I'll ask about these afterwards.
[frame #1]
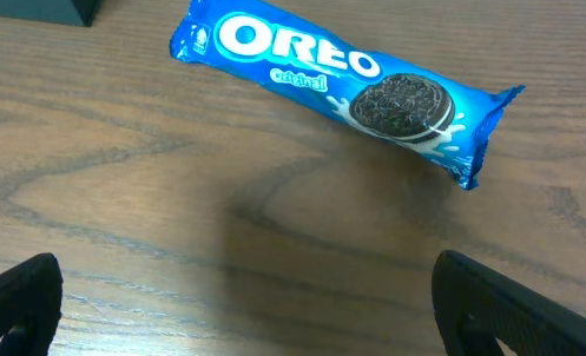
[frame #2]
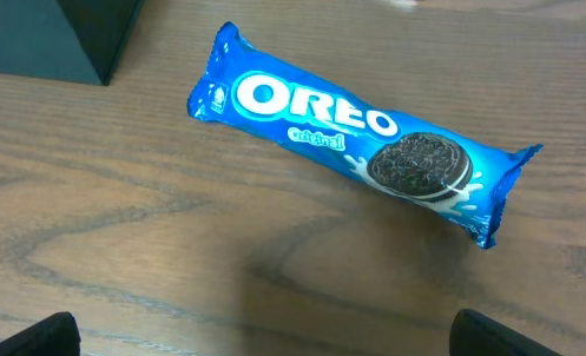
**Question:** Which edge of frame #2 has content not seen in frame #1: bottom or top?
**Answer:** Top.

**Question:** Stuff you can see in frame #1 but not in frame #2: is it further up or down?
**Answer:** Down.

